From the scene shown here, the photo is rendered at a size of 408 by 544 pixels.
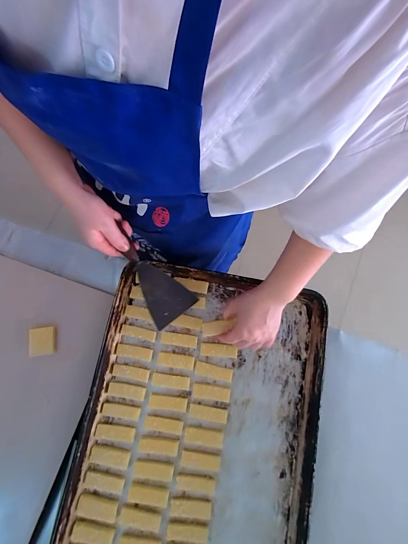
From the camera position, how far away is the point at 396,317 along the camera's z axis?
175.5cm

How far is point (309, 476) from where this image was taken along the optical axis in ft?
1.441

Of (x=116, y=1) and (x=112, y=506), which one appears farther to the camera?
(x=112, y=506)

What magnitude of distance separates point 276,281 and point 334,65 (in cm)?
30.6

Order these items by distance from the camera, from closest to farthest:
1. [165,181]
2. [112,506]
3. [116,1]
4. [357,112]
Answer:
[116,1], [357,112], [165,181], [112,506]

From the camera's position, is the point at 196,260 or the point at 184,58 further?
the point at 196,260

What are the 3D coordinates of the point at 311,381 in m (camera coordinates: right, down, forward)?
(0.203, 0.207, 0.491)

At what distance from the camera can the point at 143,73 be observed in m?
0.169

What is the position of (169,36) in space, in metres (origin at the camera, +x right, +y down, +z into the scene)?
(-0.020, -0.138, 0.152)

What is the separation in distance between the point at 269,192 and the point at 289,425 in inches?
17.70

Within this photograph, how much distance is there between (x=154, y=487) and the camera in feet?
1.564

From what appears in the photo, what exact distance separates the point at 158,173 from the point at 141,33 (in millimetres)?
101

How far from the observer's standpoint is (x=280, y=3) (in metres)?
0.138

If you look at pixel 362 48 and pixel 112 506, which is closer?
pixel 362 48

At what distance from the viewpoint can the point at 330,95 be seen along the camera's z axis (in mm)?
170

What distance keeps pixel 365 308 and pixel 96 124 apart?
7.066 feet

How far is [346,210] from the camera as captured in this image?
28.9 cm

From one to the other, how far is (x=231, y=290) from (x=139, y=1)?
0.458m

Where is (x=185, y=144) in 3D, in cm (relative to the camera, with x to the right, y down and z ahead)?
(-1.4, -9.7, 19.7)

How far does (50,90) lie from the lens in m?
0.168

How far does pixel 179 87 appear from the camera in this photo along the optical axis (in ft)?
0.527

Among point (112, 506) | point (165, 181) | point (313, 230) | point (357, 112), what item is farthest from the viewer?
point (112, 506)

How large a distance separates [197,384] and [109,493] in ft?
0.807
